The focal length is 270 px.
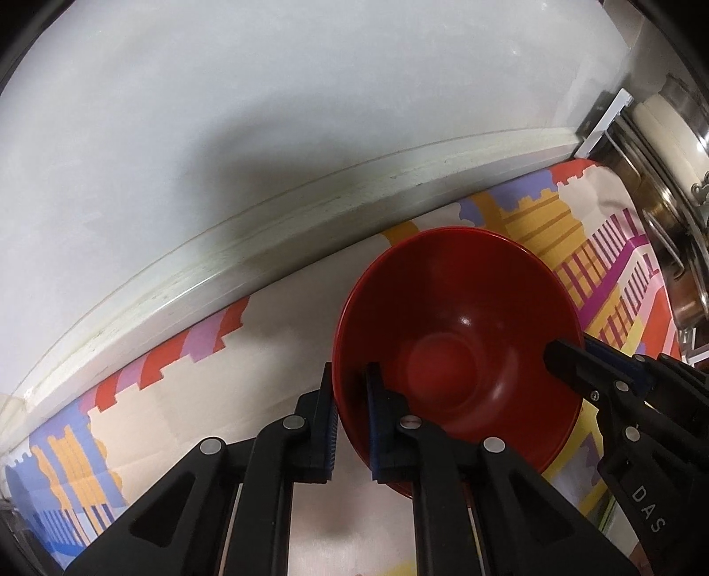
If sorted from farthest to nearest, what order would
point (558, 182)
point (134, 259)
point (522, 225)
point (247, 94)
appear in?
point (558, 182)
point (522, 225)
point (134, 259)
point (247, 94)

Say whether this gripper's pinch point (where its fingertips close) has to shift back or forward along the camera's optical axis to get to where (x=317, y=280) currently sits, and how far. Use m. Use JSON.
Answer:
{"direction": "forward", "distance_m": 0.040}

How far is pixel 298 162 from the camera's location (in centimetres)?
12.0

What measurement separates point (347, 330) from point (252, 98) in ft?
0.333

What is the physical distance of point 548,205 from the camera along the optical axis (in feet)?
0.731

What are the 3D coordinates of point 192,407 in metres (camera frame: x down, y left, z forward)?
(0.067, 0.100, 0.141)

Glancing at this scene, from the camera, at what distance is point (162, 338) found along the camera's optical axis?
14.5 cm

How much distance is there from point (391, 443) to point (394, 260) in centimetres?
7.9

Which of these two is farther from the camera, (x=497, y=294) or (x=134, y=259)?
(x=497, y=294)

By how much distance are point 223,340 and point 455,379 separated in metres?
0.141

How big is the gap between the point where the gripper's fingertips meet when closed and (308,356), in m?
0.039

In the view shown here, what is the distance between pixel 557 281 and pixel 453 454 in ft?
0.345

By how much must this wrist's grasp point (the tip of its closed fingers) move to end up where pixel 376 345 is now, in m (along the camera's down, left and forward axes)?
(-0.013, -0.013, 0.003)

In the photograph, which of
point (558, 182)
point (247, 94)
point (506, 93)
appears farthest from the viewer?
point (558, 182)

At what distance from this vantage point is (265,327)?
0.159 meters

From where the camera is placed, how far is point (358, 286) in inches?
4.45

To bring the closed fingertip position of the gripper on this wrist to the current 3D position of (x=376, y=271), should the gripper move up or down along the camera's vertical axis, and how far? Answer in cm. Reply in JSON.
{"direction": "up", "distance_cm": 4.8}

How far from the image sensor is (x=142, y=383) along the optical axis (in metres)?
0.139

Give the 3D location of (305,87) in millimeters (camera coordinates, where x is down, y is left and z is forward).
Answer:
(-85, 18, 82)

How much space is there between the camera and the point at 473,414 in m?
0.135

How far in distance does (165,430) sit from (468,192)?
292 mm

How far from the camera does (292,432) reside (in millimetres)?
74

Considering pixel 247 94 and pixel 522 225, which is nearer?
pixel 247 94

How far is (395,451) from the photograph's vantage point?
0.071m

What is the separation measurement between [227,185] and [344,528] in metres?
0.204

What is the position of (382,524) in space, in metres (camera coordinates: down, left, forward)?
(0.142, -0.020, 0.129)

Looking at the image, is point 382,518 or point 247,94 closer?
point 247,94
